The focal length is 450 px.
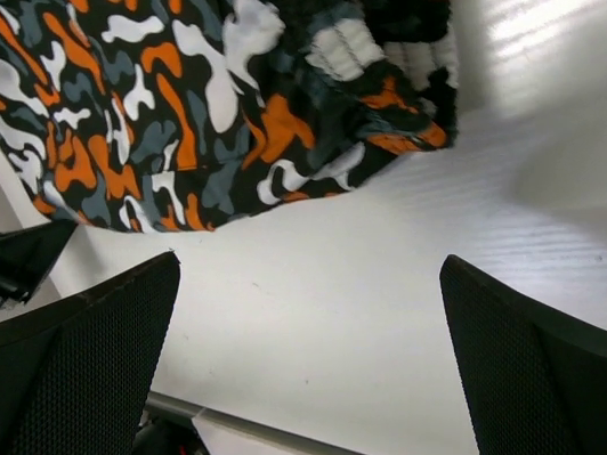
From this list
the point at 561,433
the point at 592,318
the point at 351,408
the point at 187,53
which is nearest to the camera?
the point at 561,433

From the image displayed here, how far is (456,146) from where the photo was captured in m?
0.16

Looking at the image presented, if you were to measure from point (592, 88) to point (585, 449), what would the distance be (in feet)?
0.33

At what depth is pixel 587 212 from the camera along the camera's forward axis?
0.14 m

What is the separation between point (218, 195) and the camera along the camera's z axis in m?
0.24

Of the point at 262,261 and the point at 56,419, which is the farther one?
the point at 262,261

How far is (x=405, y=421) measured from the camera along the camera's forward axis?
24.7 cm

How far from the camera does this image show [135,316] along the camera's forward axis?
4.69 inches

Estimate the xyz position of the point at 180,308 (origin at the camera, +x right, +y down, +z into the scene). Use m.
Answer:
(-0.106, 0.070, 0.398)

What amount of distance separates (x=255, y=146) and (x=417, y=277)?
0.10 metres

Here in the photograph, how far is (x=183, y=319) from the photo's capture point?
0.41 meters

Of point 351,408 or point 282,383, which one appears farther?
point 282,383

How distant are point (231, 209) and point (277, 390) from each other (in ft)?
0.56

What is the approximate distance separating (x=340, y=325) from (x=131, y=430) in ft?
0.48

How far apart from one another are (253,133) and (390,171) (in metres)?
0.07

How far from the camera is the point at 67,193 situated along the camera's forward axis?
41.9cm

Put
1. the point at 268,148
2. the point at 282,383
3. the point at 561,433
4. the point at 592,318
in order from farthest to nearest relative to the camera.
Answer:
the point at 282,383
the point at 268,148
the point at 592,318
the point at 561,433

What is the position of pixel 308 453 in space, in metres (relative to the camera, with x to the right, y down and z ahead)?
(0.004, 0.165, 0.333)

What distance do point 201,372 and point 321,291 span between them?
0.23 m

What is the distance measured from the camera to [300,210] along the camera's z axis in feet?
0.77

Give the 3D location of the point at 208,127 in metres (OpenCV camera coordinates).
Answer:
(-0.052, -0.055, 0.245)

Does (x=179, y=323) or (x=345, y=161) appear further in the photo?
(x=179, y=323)

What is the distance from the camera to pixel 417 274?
0.20 m
